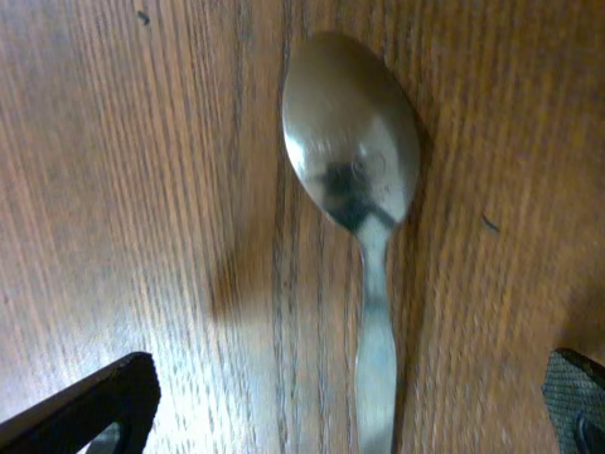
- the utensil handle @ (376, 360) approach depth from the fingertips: 1.1 cm
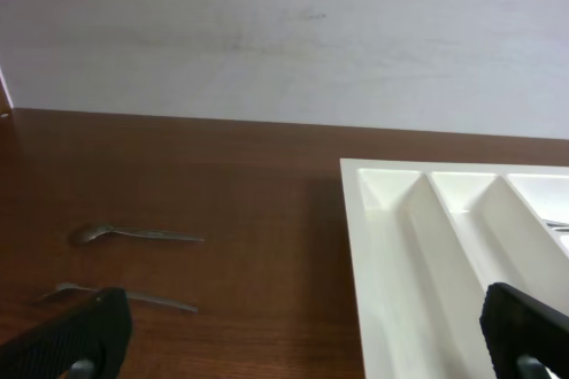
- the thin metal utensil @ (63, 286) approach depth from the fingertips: 16.6 cm
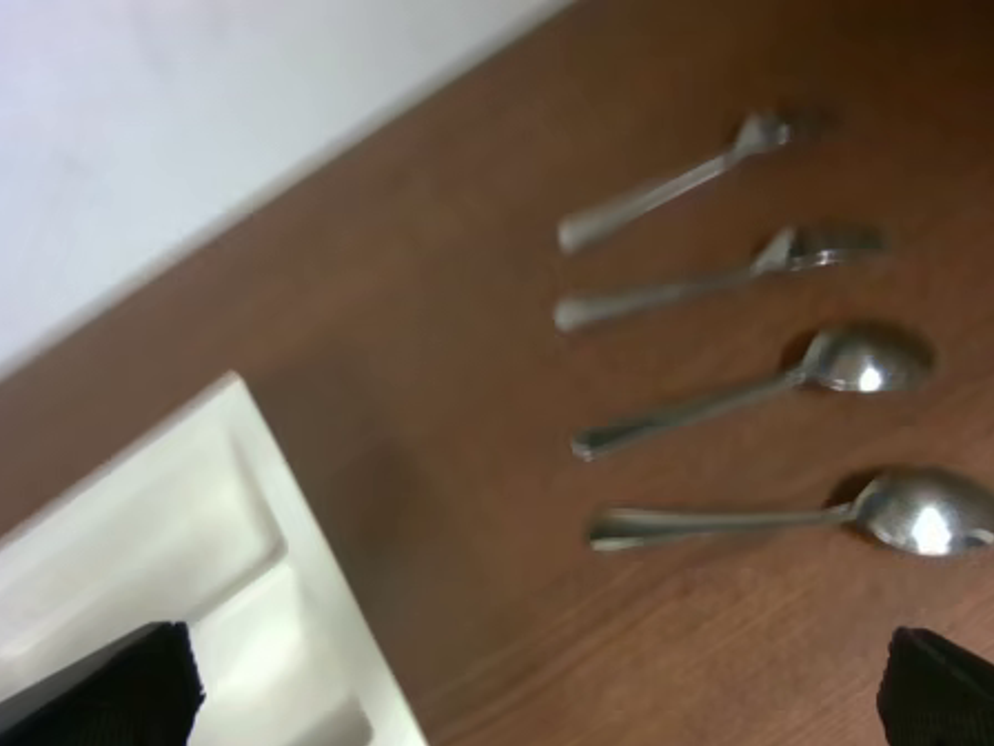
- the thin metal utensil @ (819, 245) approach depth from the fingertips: 32.0 cm
